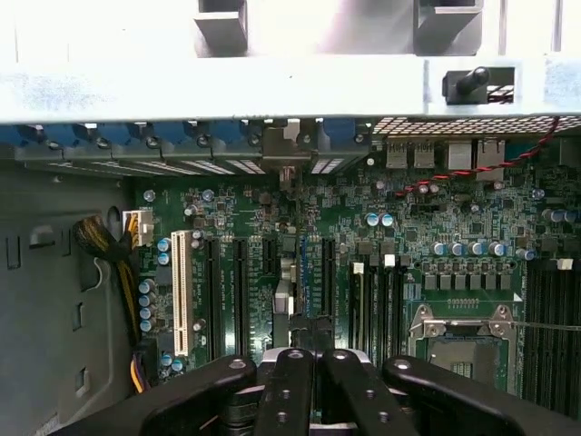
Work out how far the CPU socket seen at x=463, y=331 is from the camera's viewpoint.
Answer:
approximately 25.0 cm
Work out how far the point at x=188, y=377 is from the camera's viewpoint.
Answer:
approximately 9.7 cm
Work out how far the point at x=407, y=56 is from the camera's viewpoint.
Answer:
approximately 9.7 cm
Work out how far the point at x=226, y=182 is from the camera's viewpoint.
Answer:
approximately 25.1 cm
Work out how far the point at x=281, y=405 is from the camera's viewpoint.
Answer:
approximately 8.1 cm
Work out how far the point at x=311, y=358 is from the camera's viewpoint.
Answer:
approximately 11.2 cm
